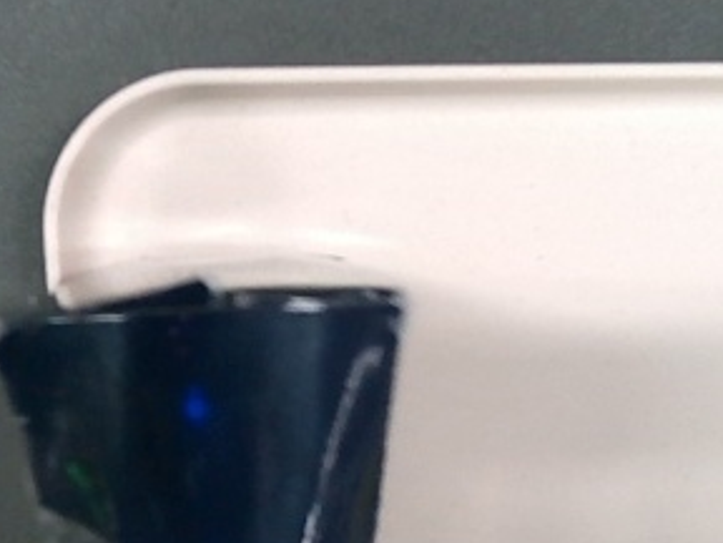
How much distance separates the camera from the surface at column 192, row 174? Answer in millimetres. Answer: 220 millimetres
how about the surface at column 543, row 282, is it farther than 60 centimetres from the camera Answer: no
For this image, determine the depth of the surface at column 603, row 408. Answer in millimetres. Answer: 239 millimetres
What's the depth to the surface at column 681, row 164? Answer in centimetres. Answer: 23.7 centimetres
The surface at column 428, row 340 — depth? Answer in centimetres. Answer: 23.1 centimetres
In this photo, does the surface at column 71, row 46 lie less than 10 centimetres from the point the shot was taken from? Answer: no
